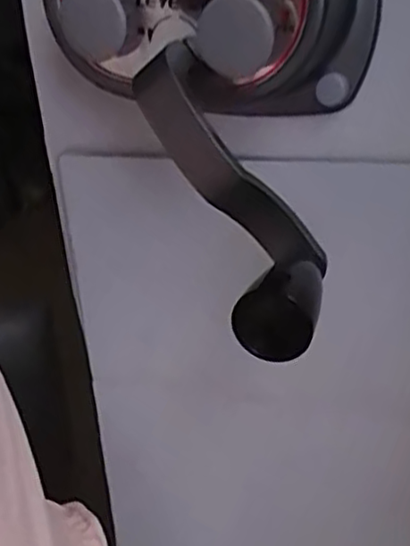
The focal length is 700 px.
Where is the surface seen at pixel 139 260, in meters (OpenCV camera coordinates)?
(-0.035, -0.006, 0.381)

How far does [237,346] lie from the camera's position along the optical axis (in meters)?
0.385

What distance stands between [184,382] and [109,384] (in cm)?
5.4

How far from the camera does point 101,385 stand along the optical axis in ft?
1.462

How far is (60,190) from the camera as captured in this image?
39.9 cm

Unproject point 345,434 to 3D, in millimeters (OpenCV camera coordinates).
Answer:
(81, 93, 397)

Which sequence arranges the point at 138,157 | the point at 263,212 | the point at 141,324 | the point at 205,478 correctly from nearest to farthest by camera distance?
1. the point at 263,212
2. the point at 138,157
3. the point at 141,324
4. the point at 205,478

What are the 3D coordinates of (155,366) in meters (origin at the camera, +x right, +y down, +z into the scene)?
(-0.030, 0.057, 0.421)

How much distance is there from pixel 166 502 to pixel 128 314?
0.155 meters

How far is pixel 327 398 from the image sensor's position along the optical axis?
1.266 ft

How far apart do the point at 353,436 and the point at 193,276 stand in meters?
0.134

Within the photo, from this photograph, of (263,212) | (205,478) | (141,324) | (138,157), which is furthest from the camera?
(205,478)

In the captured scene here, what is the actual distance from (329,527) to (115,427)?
0.155m

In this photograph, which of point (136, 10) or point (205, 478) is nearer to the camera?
point (136, 10)

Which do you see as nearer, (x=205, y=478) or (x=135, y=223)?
(x=135, y=223)

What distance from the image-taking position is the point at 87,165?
38.3 centimetres

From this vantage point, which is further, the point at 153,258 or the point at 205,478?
the point at 205,478

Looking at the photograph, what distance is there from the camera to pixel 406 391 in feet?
1.201

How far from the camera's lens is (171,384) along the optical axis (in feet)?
1.396

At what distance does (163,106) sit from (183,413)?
21.8cm

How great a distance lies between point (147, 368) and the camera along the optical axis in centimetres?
42.6

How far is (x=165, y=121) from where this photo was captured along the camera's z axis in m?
0.281

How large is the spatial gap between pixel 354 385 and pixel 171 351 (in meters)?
0.106
